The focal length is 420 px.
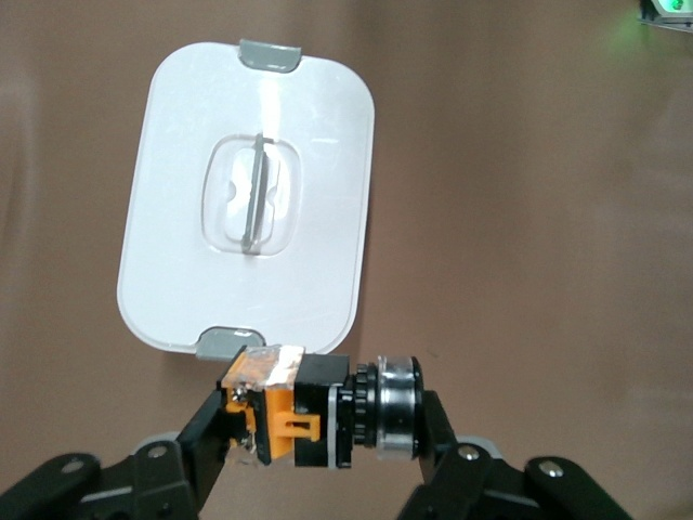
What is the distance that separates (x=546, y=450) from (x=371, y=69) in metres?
0.606

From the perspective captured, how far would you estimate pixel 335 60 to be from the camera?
2.034 ft

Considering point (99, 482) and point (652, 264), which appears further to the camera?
point (652, 264)

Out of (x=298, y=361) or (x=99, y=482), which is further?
(x=298, y=361)

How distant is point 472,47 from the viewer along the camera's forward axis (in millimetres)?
647

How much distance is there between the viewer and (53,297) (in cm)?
54.1

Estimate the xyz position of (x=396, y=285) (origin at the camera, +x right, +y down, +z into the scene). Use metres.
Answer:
(0.066, 0.029, 0.592)

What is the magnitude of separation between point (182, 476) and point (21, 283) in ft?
1.920

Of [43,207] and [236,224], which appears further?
[43,207]

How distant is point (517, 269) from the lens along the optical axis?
2.015ft

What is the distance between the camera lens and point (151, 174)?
0.423 metres

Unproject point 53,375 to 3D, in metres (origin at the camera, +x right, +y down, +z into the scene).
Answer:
(-0.379, 0.141, 0.531)

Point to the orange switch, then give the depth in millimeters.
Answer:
(315, 405), 131 millimeters

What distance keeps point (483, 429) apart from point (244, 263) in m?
0.406

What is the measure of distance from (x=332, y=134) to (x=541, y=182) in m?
0.362

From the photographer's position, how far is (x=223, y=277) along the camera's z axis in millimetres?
418

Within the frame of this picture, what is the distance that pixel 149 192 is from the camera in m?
0.420

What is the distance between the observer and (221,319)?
412mm
